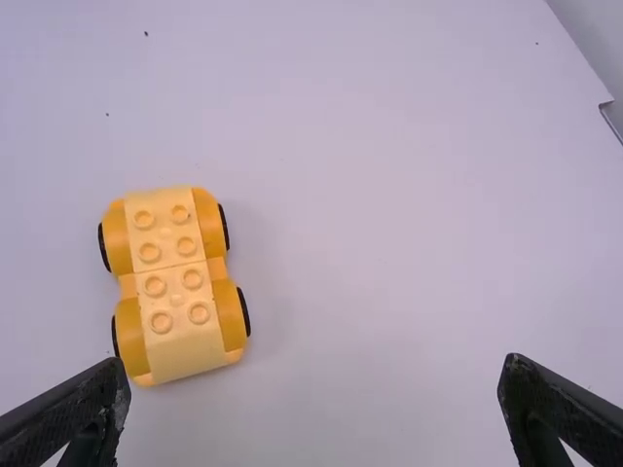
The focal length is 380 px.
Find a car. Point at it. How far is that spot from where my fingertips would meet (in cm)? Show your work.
Where the fingertips would meet: pixel (315, 377), depth ≈ 9.5 cm
Car: pixel (175, 282), depth ≈ 16.8 cm
Ahead = object depth − fingertip depth = 16.8 − 9.5 = 7.3 cm
Right of the fingertips ≈ -6.1 cm
Down from the fingertips ≈ -1.5 cm
Straight-line distance = √(ahead² + right² + down²) = √(7.3² + (-6.1)² + (-1.5)²) = 9.6 cm
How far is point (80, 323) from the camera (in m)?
0.19
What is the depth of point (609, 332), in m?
0.27
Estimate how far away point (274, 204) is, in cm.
23.7
